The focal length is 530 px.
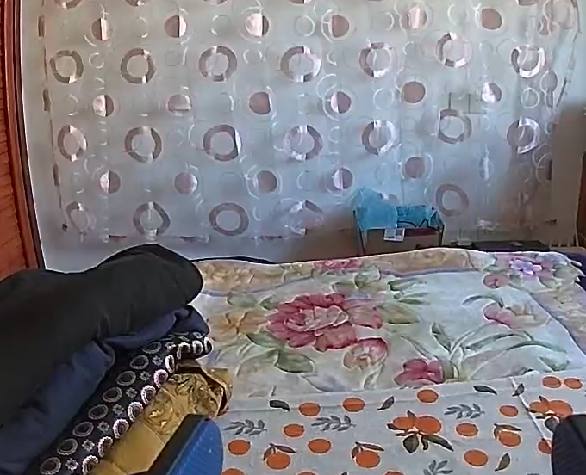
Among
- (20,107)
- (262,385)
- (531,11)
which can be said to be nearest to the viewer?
(262,385)

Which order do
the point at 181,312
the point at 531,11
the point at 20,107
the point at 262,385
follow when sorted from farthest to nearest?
the point at 531,11, the point at 20,107, the point at 262,385, the point at 181,312

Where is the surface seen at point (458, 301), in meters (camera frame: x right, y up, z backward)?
(0.403, -0.155, -1.254)

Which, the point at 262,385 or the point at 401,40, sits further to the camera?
the point at 401,40

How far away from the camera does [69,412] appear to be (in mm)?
326

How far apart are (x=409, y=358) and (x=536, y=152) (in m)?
1.493

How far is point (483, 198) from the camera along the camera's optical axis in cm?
217.6

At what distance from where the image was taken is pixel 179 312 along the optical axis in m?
0.440

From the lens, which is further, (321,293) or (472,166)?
(472,166)

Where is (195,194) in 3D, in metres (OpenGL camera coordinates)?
(-0.407, 0.182, -2.189)

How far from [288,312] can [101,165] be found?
1.301m

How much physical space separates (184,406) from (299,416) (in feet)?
0.385

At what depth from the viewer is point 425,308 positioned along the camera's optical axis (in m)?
1.227

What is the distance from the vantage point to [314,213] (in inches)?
87.57

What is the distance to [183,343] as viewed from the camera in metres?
0.423

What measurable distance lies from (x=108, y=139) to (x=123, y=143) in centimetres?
7.1

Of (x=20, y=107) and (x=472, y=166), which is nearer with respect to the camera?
(x=20, y=107)

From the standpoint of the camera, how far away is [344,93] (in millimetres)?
2085

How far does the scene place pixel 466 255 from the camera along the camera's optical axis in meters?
1.553

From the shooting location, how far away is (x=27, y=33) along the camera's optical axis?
1960 mm

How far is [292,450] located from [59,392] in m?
0.204

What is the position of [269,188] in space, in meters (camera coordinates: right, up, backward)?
(-0.099, 0.199, -2.189)

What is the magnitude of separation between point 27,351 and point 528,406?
0.433 metres
